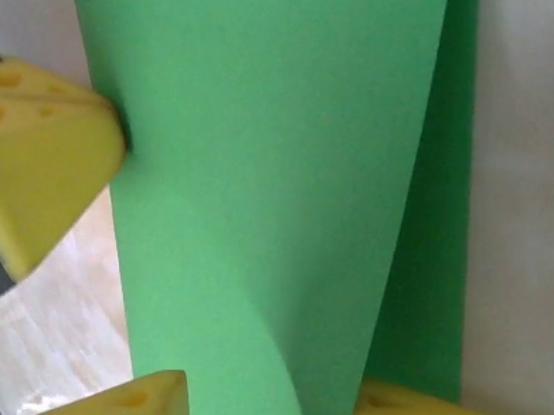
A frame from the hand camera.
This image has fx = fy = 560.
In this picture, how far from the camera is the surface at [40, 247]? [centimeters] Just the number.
11.8
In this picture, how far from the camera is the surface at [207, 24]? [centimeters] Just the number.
10.1
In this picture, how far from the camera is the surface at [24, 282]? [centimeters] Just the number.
22.9
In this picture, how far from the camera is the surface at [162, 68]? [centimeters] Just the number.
11.4
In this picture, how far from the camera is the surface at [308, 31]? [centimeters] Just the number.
8.5
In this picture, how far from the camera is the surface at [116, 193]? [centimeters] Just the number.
14.5
